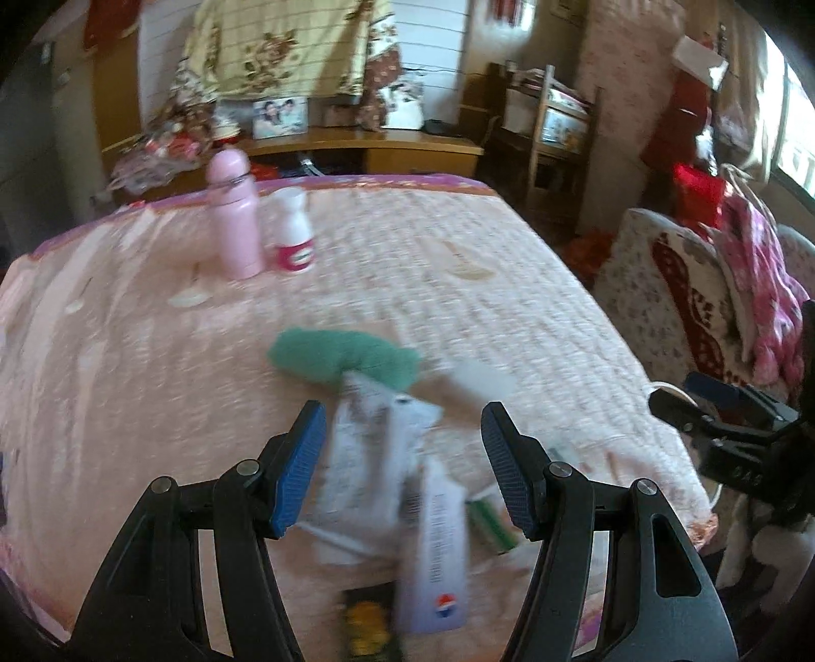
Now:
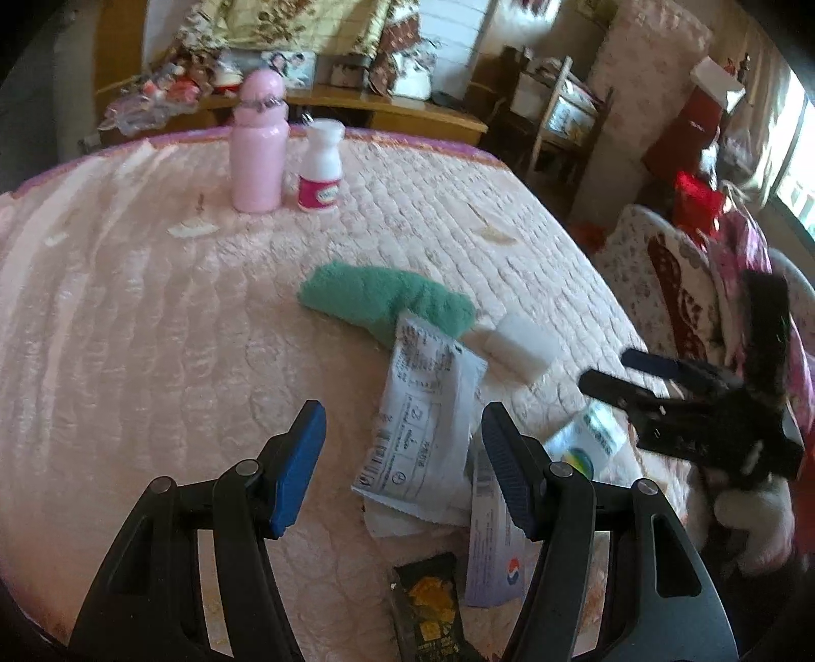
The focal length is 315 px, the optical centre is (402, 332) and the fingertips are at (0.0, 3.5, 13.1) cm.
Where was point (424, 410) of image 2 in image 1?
[361, 458]
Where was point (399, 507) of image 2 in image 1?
[339, 541]
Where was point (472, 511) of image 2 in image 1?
[404, 548]
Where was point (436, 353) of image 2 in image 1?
[374, 408]
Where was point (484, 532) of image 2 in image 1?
[415, 568]
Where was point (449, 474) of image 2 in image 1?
[381, 515]
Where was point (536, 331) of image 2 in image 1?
[491, 373]
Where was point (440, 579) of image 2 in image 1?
[378, 604]
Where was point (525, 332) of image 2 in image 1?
[479, 376]
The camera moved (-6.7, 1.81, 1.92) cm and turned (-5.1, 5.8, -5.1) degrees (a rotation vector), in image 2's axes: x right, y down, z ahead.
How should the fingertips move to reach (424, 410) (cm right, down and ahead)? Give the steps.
Same point in image 1: (361, 458)
Lens distortion: small
With the camera's turn undone = (361, 458) rotated by (5.1, -5.8, 5.1) degrees = (320, 423)
Parallax in x = 320 − 424 = -104 px
Pixels from centre = 320 − 402 = -82 px
Depth = (focal length × move right − pixels from centre × move ahead) / parallax = (315 × (-6.7) − (-82) × 1.92) / (-104) = (-2110.5 − (-157.44)) / (-104) = -1953.06 / (-104) = 18.8 cm
Right of the camera = (x − centre x) × depth / focal length = (424 − 402) × 18.8 / 315 = 1.3 cm
Down from the camera = (y − centre y) × depth / focal length = (410 − 332) × 18.8 / 315 = 4.7 cm
Offset = (right, down, depth) − fingertips = (1.3, 4.7, 18.8) − (0.0, 3.5, 13.1) = (1.3, 1.2, 5.7) cm
Between the fingers? no
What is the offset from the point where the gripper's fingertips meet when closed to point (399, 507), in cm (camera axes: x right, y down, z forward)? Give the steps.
Same point in image 1: (339, 541)
Lens distortion: too large to triangulate
Estimated depth ≈ 15.3 cm
Right of the camera ≈ -0.2 cm
Down from the camera ≈ 9.6 cm
Offset = (right, down, depth) − fingertips = (-0.2, 9.6, 15.3) − (0.0, 3.5, 13.1) = (-0.2, 6.1, 2.2) cm
Between the fingers? no
